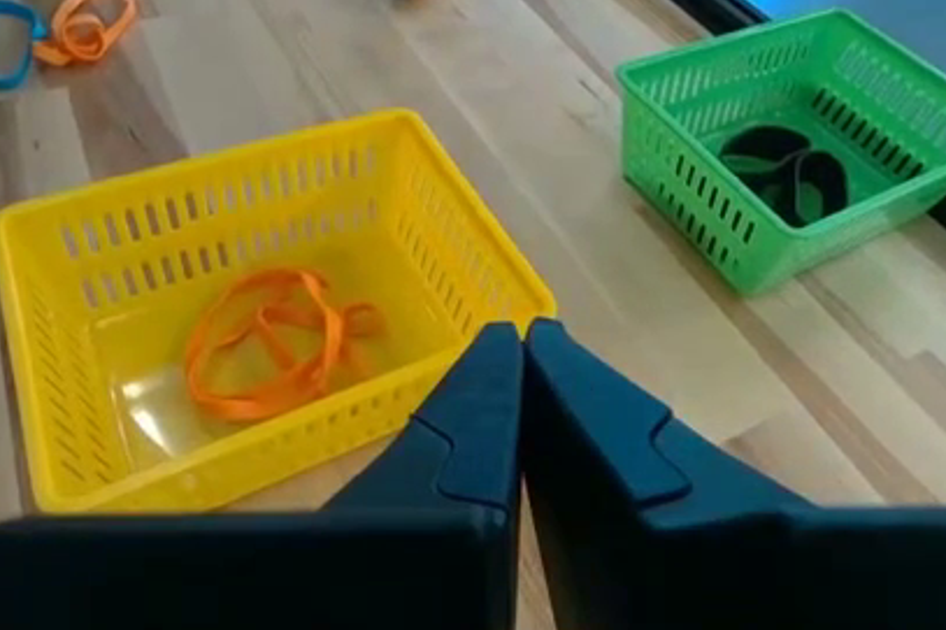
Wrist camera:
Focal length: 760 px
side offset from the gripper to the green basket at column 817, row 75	Right 181 mm
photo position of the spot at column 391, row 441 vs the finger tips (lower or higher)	Lower
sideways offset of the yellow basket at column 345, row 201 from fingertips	Left 56 mm
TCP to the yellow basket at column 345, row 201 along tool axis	193 mm
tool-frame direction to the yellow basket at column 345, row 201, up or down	Down
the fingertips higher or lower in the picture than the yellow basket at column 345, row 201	Lower
